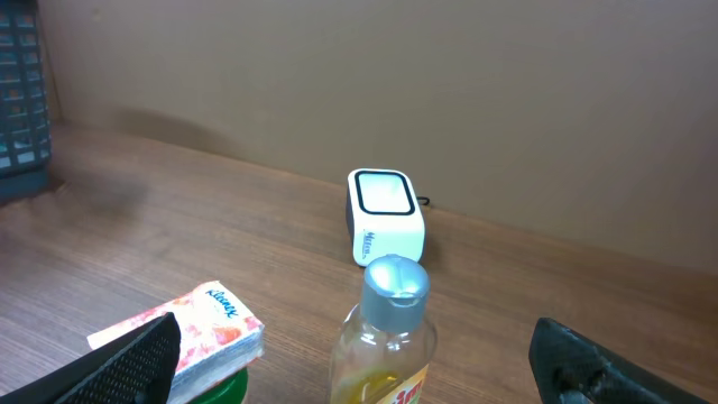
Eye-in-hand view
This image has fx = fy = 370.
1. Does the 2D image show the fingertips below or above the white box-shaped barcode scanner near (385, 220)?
below
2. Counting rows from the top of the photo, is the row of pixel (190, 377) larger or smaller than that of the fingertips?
larger
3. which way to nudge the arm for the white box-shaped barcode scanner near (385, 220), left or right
right
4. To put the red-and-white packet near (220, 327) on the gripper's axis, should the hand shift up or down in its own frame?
down
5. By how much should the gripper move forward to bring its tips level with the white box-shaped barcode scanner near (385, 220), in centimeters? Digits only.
32.4
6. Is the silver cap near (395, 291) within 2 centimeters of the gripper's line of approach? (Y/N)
N
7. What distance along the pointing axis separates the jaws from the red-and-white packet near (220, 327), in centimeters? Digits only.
7.9
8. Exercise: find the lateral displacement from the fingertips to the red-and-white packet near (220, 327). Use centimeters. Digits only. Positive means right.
-7.4
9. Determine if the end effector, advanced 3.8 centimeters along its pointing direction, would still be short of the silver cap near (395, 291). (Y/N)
Y
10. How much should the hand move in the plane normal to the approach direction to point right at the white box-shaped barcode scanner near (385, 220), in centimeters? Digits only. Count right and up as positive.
(3.4, -13.5)
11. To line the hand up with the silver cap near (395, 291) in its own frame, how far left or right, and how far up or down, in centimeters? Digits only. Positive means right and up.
(1.8, -3.4)
